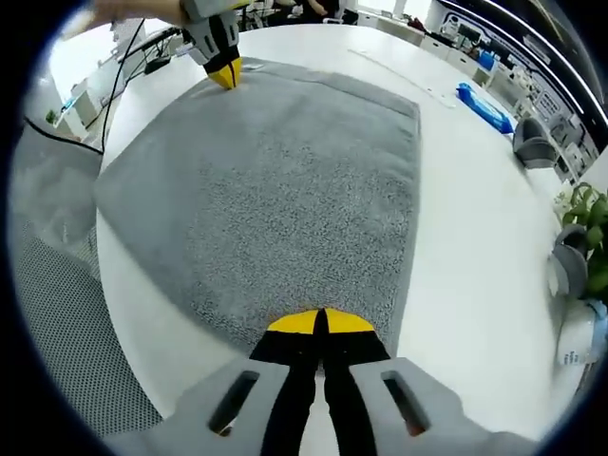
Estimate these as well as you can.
Q1. Of the point at (264,319) and the point at (383,212), which is a longer way from the camera? Reply in plain English.
A1. Of the point at (264,319) and the point at (383,212), the one farther from the camera is the point at (383,212).

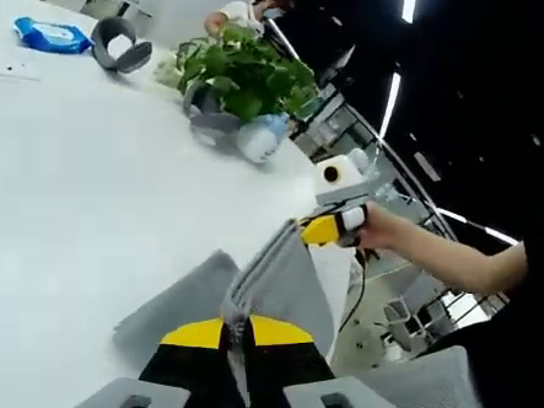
Q2. Of the point at (230,317) and the point at (109,51), which is a longer way from the camera? Reply in plain English.
A2. Of the point at (230,317) and the point at (109,51), the one farther from the camera is the point at (109,51).

